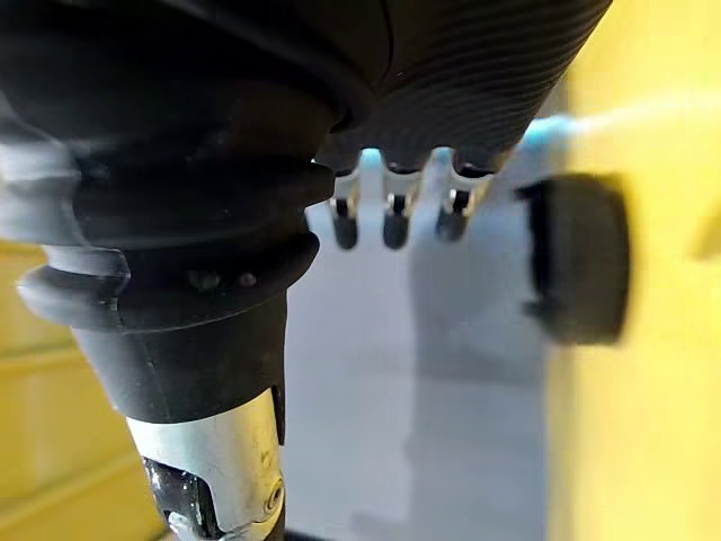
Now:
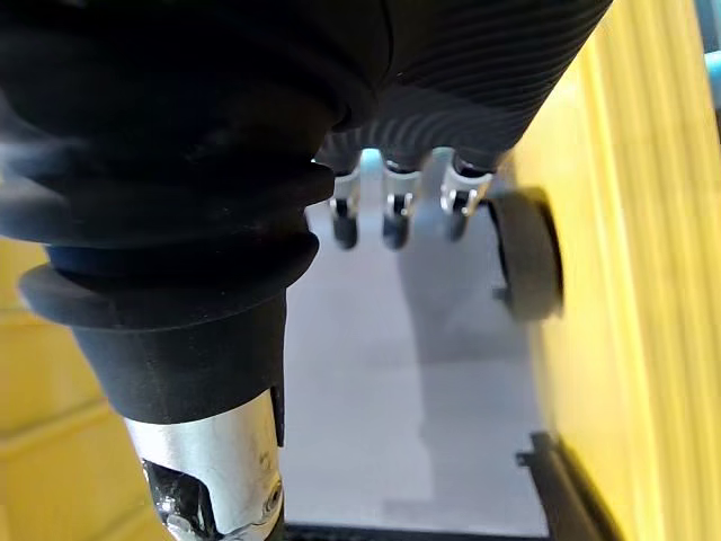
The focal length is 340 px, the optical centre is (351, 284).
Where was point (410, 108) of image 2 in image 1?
on the gripper
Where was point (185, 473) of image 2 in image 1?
moved
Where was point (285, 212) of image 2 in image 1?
on the gripper
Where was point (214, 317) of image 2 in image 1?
on the gripper
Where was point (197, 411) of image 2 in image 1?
on the gripper
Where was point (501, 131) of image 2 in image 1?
on the gripper
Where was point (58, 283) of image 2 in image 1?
on the gripper
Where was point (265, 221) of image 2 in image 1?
on the gripper
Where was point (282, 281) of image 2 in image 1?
on the gripper
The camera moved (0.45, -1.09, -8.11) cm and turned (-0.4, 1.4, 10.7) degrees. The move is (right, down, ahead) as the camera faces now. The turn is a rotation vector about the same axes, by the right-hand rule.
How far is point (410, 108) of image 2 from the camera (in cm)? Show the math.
Match in image 1: it moves with the camera, so can't triangulate
Estimated depth ≈ 8.6 cm
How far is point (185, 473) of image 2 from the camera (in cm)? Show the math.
Match in image 1: it moved, so can't triangulate
Estimated depth ≈ 8.4 cm
